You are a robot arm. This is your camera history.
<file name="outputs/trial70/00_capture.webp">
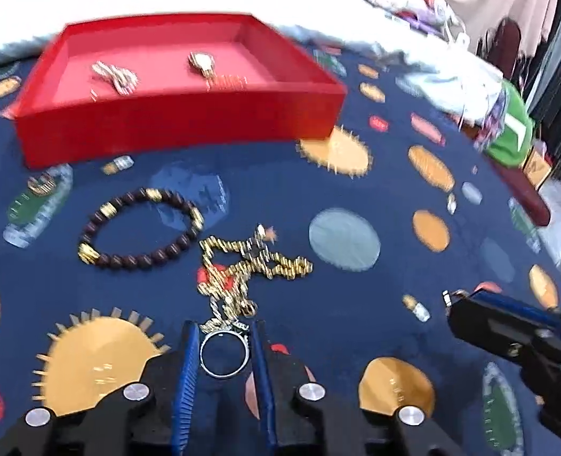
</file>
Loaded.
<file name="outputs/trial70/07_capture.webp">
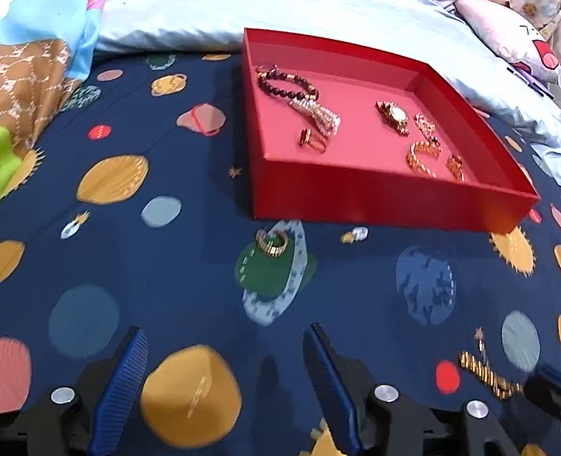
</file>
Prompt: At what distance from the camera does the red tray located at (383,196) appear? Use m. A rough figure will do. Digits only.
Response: 0.20

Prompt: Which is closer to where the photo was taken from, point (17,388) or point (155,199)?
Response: point (17,388)

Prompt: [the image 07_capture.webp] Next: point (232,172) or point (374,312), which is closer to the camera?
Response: point (374,312)

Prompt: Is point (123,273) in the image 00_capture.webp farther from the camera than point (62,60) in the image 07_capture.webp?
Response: No

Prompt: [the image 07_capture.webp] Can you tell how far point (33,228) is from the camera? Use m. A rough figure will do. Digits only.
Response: 0.17

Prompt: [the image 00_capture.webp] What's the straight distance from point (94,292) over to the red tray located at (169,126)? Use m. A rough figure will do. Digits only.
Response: 0.12

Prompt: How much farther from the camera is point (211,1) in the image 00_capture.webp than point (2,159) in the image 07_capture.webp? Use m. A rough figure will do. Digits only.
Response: 0.25

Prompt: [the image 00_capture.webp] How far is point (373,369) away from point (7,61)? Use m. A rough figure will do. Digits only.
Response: 0.53

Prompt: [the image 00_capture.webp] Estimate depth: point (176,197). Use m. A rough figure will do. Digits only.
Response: 0.19

